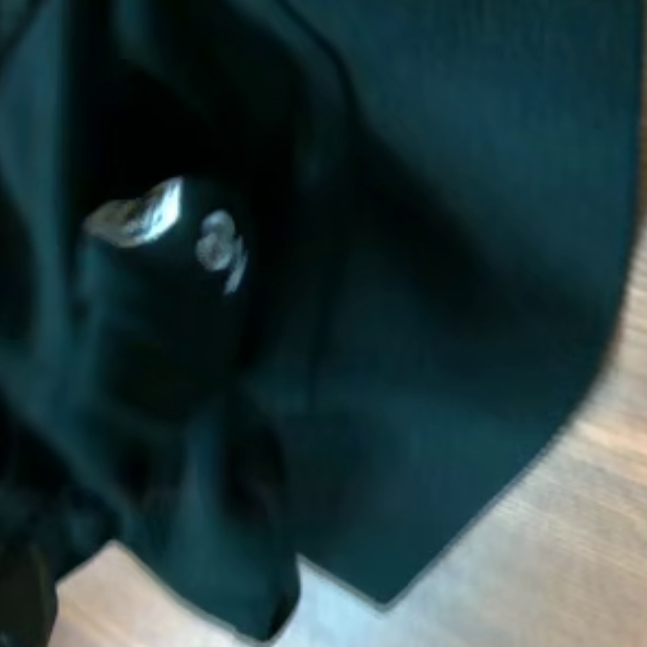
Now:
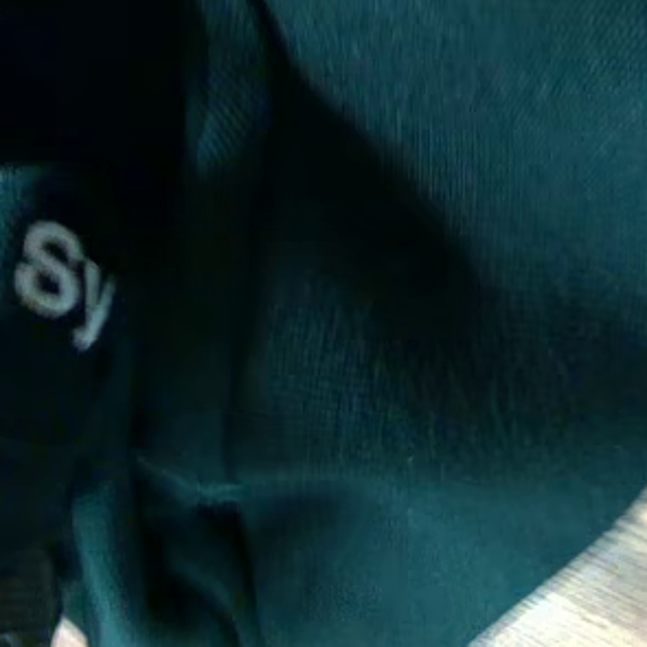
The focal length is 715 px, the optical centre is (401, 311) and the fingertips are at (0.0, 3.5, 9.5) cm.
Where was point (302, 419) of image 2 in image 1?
[365, 353]
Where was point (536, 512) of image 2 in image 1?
[509, 421]
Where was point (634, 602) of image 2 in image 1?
[573, 489]
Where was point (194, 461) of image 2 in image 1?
[284, 384]
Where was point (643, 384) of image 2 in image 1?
[581, 330]
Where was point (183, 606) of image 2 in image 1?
[247, 505]
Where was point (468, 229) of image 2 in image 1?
[473, 228]
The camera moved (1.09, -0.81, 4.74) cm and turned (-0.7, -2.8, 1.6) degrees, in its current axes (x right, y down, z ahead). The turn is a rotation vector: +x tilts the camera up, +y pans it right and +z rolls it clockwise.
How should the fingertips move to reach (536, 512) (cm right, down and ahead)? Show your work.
In image 1: (509, 421)
Lens distortion: small
Without the rotation = (509, 421) rotated by (0.7, 2.8, -1.6) degrees = (548, 409)
Disparity in y = 409 − 512 = -103 px
Pixels from centre = 409 − 311 = 98 px
Depth = (focal length × move down − pixels from centre × move ahead) / disparity = (715 × (-0.81) − 98 × 4.74) / (-103) = (-579.15 − 464.52) / (-103) = -1043.67 / (-103) = 10.1 cm
Right of the camera = (x − centre x) × depth / focal length = (536 − 401) × 10.1 / 715 = 1.9 cm
Down from the camera = (y − centre y) × depth / focal length = (512 − 311) × 10.1 / 715 = 2.8 cm
Offset = (right, down, depth) − fingertips = (1.9, 2.8, 10.1) − (0.0, 3.5, 9.5) = (1.9, -0.7, 0.6) cm
Between the fingers? maybe
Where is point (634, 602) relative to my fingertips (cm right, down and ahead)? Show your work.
In image 1: (573, 489)
Lens distortion: small
Without the rotation = (573, 489) rotated by (0.7, 2.8, -1.6) degrees = (615, 477)
Disparity in y = 477 − 602 = -125 px
Pixels from centre = 477 − 311 = 166 px
Depth = (focal length × move down − pixels from centre × move ahead) / disparity = (715 × (-0.81) − 166 × 4.74) / (-125) = (-579.15 − 786.84) / (-125) = -1365.99 / (-125) = 10.9 cm
Right of the camera = (x − centre x) × depth / focal length = (634 − 401) × 10.9 / 715 = 3.6 cm
Down from the camera = (y − centre y) × depth / focal length = (602 − 311) × 10.9 / 715 = 4.4 cm
Offset = (right, down, depth) − fingertips = (3.6, 4.4, 10.9) − (0.0, 3.5, 9.5) = (3.6, 0.9, 1.4) cm
Between the fingers? maybe
